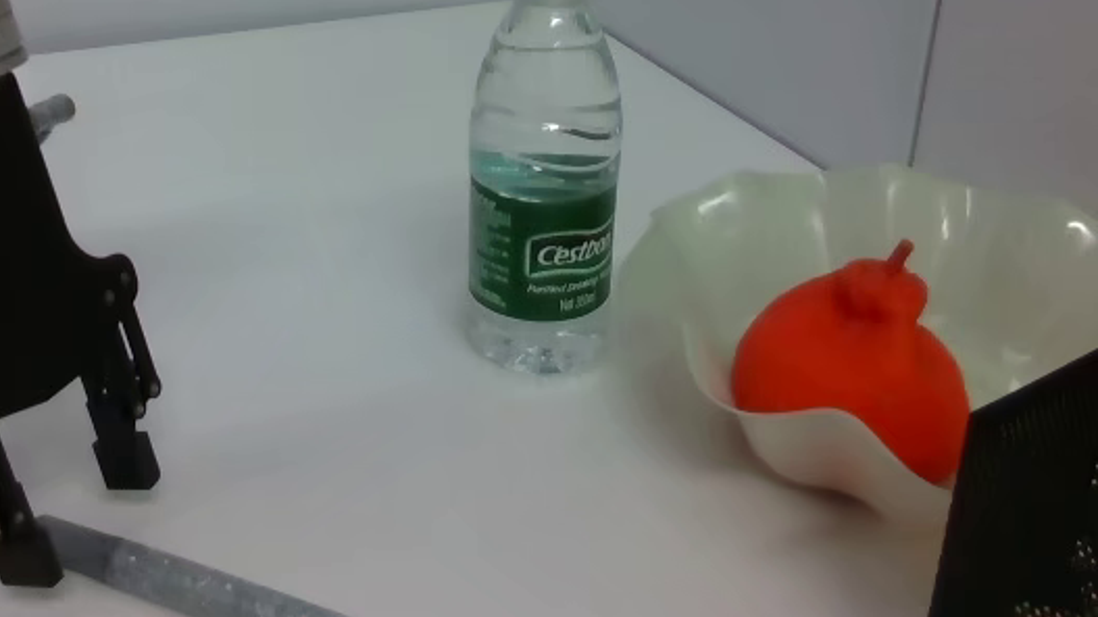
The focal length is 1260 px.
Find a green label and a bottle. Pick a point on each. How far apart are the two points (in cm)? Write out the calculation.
Green label: pixel (540, 267), depth ≈ 49.0 cm
Bottle: pixel (544, 144), depth ≈ 47.5 cm
Offset across the image ≈ 4.8 cm
Depth offset = 49.0 - 47.5 = 1.5 cm
Distance = sqrt(offset across the image^2 + depth offset^2) = sqrt(4.8^2 + 1.5^2) = 5.0 cm
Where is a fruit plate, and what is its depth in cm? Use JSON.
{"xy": [1007, 263], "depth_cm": 53.3}
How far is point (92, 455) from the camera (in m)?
0.465
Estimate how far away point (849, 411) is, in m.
0.430
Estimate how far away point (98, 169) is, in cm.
68.6
